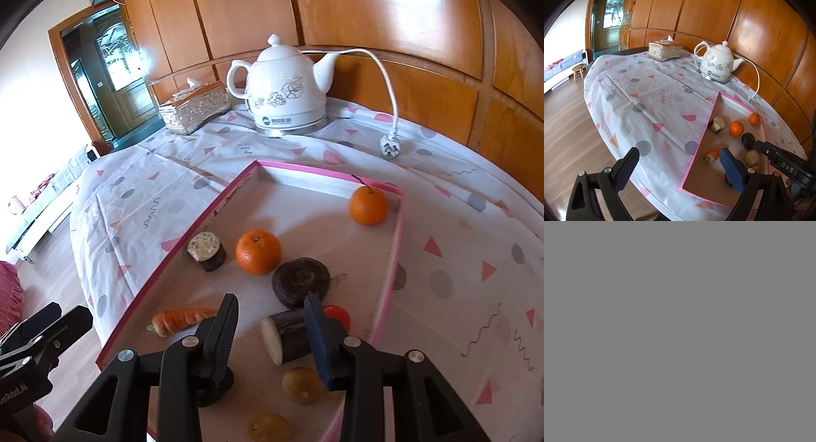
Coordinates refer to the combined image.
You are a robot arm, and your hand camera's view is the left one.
> Is the white floral kettle near (286, 91) in front of the carrot near (182, 320), as seen from the camera?
1. No
2. Yes
1. No
> Identify whichever of the dark-skinned pale-topped slice near (207, 250) and the dark round fruit near (300, 277) lies farther from the camera.
1. the dark round fruit
2. the dark-skinned pale-topped slice
2. the dark-skinned pale-topped slice
> Of the spot at (342, 142) and the shallow pink-rimmed tray near (393, 256), which lies nearer to the camera?
1. the spot at (342, 142)
2. the shallow pink-rimmed tray near (393, 256)
2. the shallow pink-rimmed tray near (393, 256)
> For the spot at (265, 221) and the spot at (132, 204), whose distance to the camera is larger?
1. the spot at (265, 221)
2. the spot at (132, 204)
2. the spot at (132, 204)
> I'm wondering how far the shallow pink-rimmed tray near (393, 256) is from the spot at (106, 127).
1. 4587 millimetres
2. 8452 millimetres
1. 4587 millimetres
> Say the depth of the spot at (106, 127).
1. 6435 millimetres
2. 2968 millimetres
2. 2968 millimetres
> So how far away from us is the spot at (109, 323) in this picture?
1. 180 millimetres
2. 350 millimetres
1. 180 millimetres
